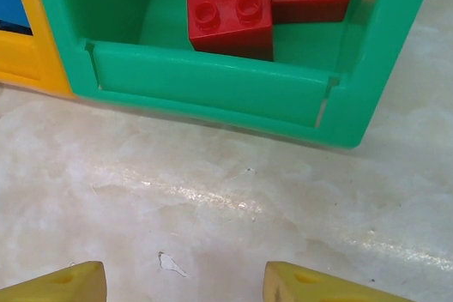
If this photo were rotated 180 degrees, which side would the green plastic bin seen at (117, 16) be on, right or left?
right
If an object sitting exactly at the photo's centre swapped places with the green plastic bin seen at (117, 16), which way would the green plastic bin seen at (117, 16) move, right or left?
right
